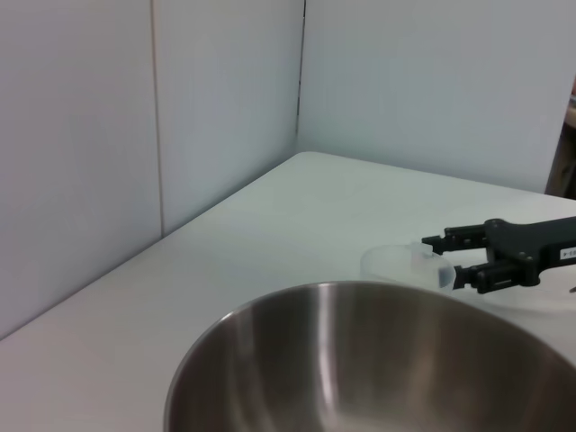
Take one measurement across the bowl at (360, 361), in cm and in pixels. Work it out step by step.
Actual size ≈ 21.0 cm
Edges: (185, 356), (562, 356)
Apparent size = 562 - 185 = 377 px
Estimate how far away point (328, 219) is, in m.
0.671
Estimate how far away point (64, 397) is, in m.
0.387
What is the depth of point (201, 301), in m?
0.499
